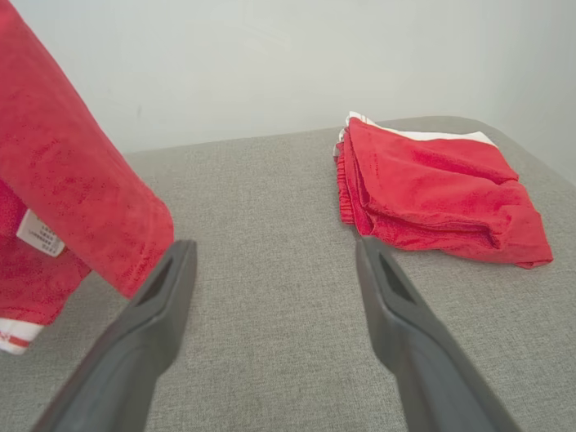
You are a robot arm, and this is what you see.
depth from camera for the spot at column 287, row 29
0.588 meters.

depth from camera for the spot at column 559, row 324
0.250 meters.

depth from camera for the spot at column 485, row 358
0.233 meters.

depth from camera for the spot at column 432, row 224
0.288 meters.

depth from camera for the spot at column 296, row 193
0.376 meters.

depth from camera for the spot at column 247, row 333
0.254 meters.

